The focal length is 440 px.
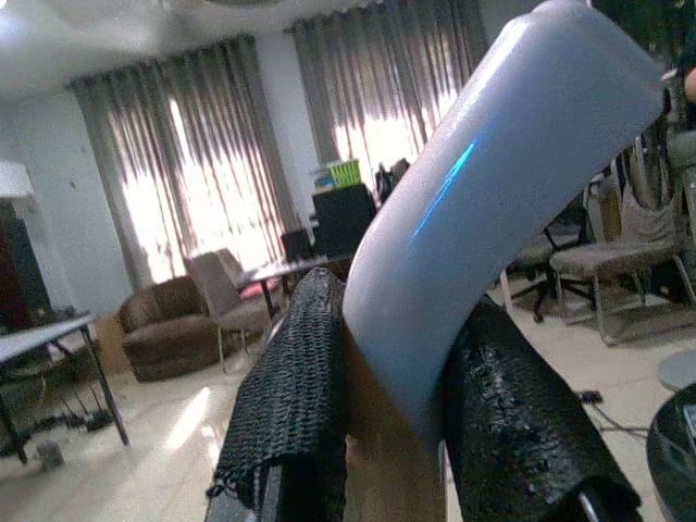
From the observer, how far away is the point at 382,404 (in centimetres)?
7.6

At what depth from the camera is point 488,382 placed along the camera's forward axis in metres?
0.063

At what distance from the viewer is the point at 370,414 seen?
0.253 feet

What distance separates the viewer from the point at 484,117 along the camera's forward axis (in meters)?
0.068

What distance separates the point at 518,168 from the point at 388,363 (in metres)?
0.037

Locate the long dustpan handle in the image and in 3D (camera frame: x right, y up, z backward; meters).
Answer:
[479, 207], at (0.020, 0.008, -0.068)

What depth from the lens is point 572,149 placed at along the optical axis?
67 millimetres

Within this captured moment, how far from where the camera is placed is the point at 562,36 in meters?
0.065

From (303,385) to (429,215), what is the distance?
0.105ft

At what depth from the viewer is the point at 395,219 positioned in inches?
2.90

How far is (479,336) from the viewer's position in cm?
7.1

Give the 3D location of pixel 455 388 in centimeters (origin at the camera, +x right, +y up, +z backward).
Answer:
(1.7, -2.1, -6.9)

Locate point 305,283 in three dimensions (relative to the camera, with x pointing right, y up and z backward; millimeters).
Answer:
(-9, -5, -92)
